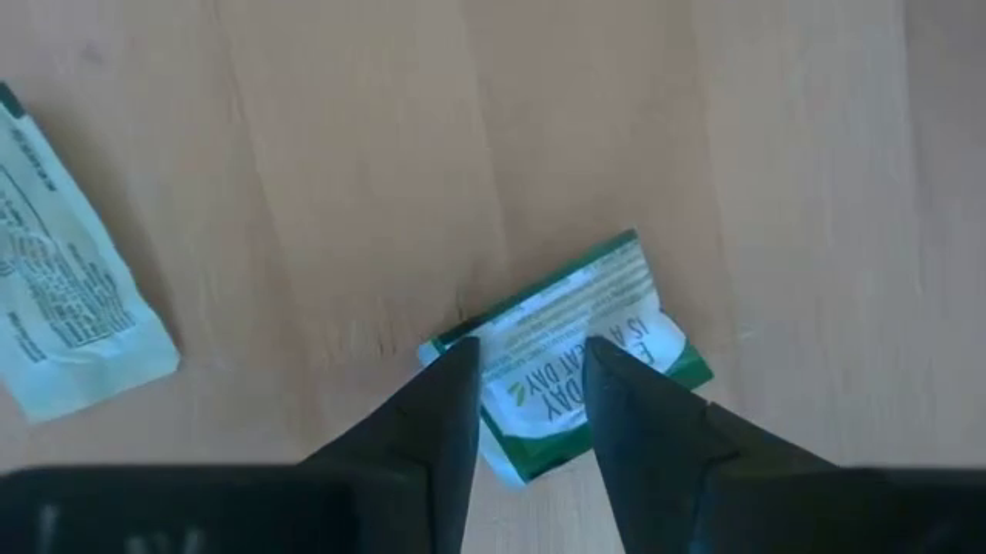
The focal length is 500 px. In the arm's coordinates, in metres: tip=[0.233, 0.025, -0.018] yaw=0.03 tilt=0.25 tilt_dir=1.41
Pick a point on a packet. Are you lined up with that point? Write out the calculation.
Packet: pixel (578, 316)
Going straight down, the gripper lands at: (542, 361)
Offset right in the picture ~ 0.007 m
Offset up in the picture ~ 0.011 m
Picture right, in the arm's axes = (cos(yaw), sin(yaw)) = (cos(0.03), sin(0.03)) = (1.000, 0.030)
Picture up, in the arm's axes = (-sin(yaw), cos(yaw)) = (-0.030, 1.000)
Move = offset right * picture right + offset up * picture up = 0.007 * (1.000, 0.030) + 0.011 * (-0.030, 1.000) = (0.007, 0.011) m
Goal = tip + move = (0.233, 0.025) + (0.007, 0.011) = (0.240, 0.036) m
Length of the move = sqrt(0.007**2 + 0.011**2) = 0.013 m
Lined up (within 0.02 m)? 0.013 < 0.02, so yes
